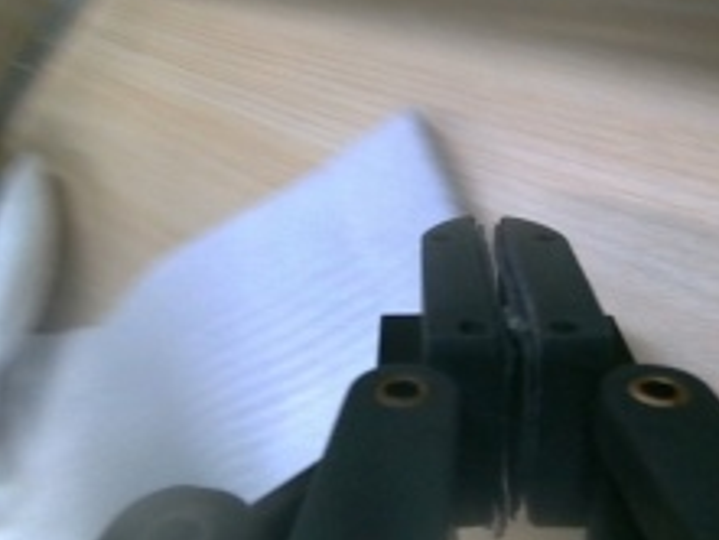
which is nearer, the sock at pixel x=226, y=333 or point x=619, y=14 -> point x=619, y=14
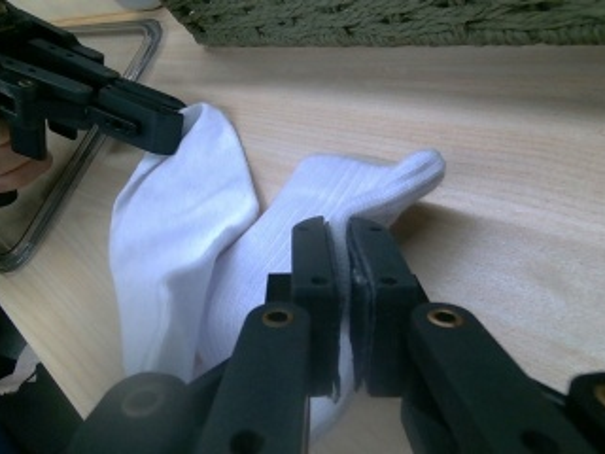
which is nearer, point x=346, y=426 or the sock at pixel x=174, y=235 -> point x=346, y=426
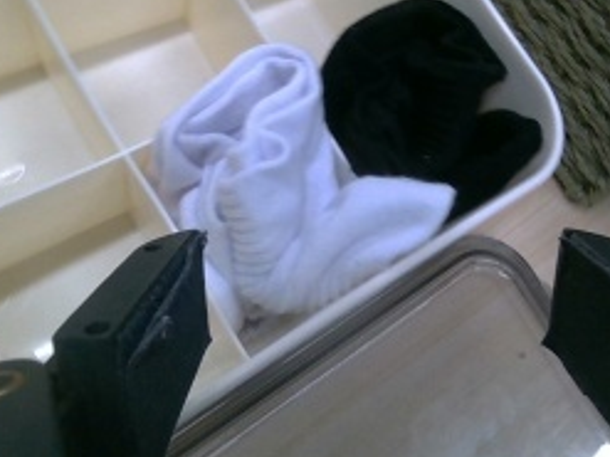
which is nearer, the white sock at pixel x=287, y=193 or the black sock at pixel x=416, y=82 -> the white sock
